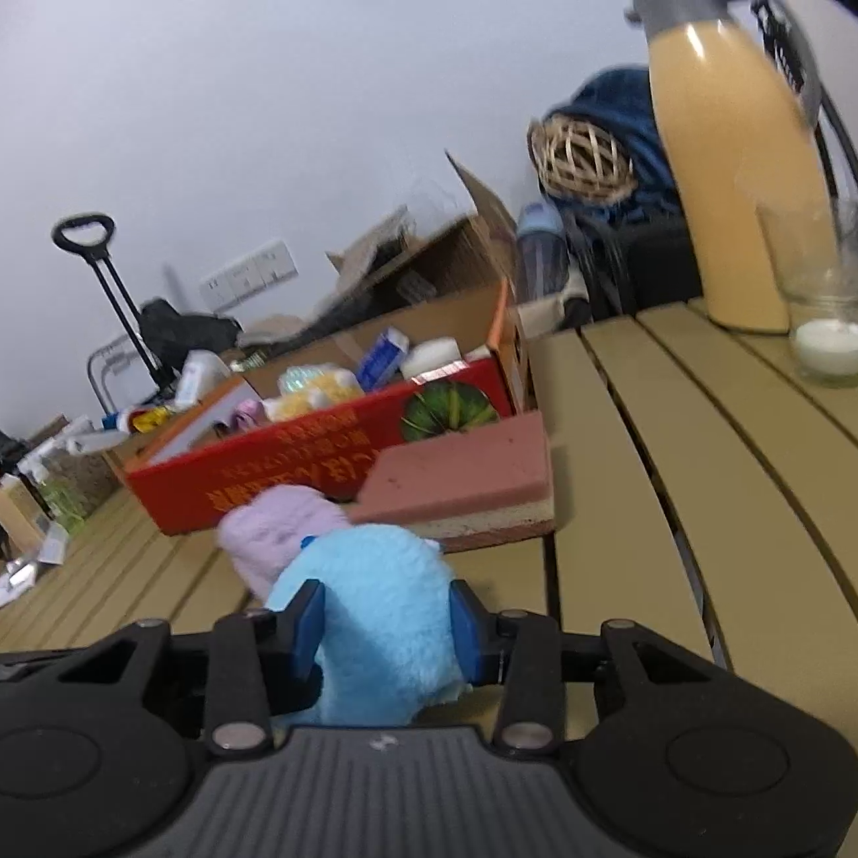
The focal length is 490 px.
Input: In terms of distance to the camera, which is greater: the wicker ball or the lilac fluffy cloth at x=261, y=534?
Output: The wicker ball.
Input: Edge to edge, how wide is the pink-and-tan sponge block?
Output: Approx. 100mm.
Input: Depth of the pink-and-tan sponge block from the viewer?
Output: Approx. 223mm.
